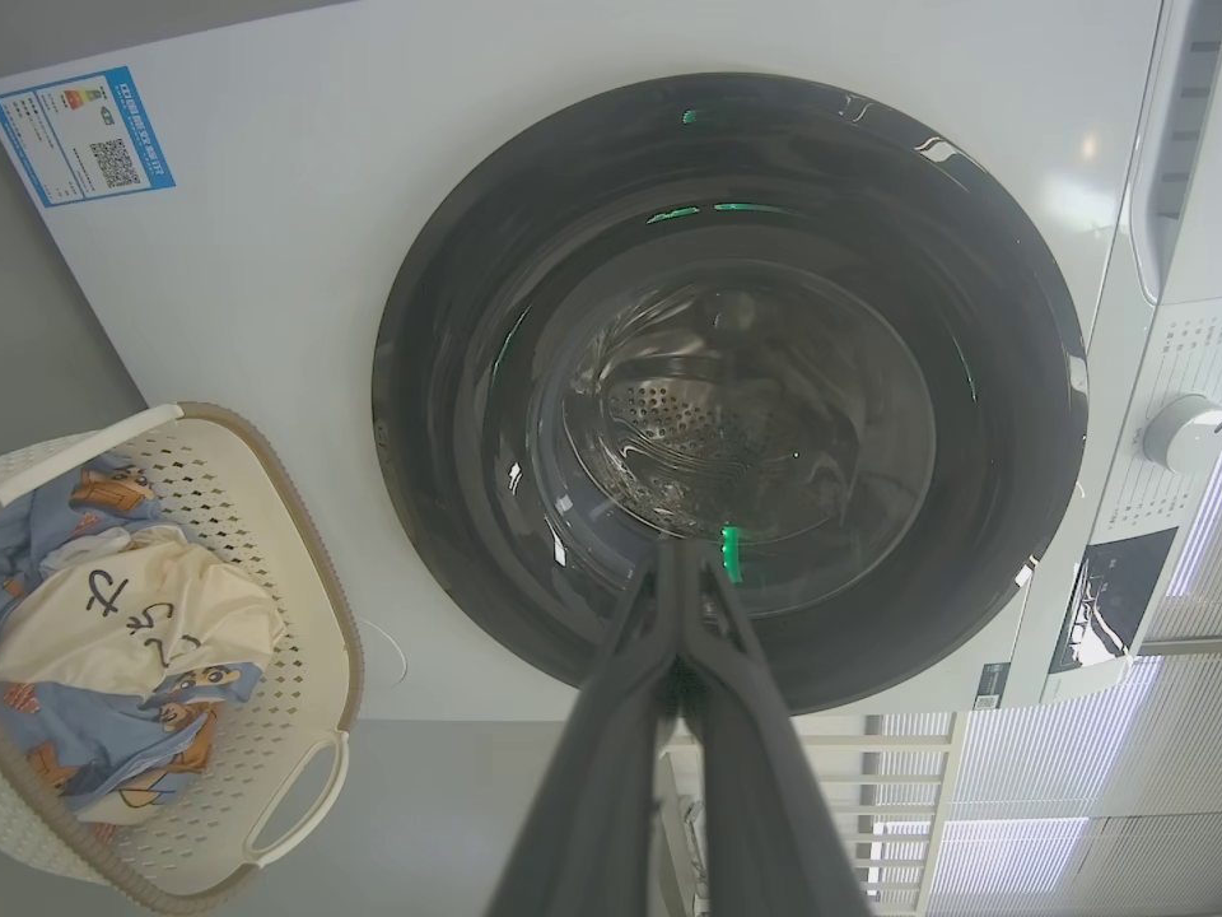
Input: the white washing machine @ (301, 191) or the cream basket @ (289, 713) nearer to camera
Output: Closer: the white washing machine
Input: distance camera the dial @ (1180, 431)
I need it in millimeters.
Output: It's about 426 mm away.
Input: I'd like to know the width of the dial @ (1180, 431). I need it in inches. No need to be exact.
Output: About 2 in across.
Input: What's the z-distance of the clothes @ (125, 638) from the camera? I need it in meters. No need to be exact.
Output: 0.39 m from the camera.
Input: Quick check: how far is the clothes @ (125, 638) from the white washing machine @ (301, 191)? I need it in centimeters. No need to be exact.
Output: Approximately 31 cm.
